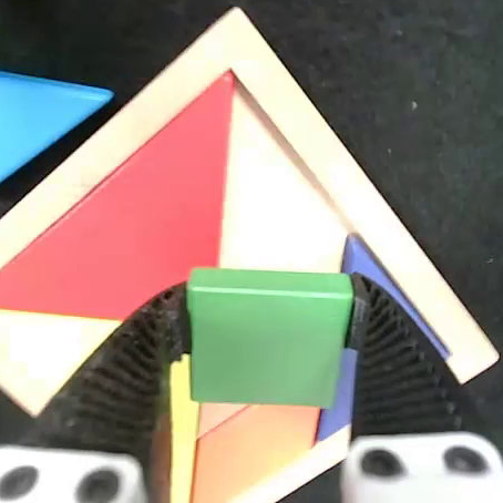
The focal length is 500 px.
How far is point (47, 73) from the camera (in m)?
0.129
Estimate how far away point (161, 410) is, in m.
0.090
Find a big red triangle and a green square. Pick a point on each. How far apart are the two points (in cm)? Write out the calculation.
Big red triangle: pixel (132, 231), depth ~ 13.7 cm
Green square: pixel (268, 335), depth ~ 12.3 cm
Difference across the image ~ 4.5 cm
Depth difference = 13.7 - 12.3 = 1.4 cm
Distance = sqrt(difference across the image**2 + depth difference**2) = sqrt(4.5**2 + 1.4**2) = 4.7 cm
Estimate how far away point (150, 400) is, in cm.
9.0
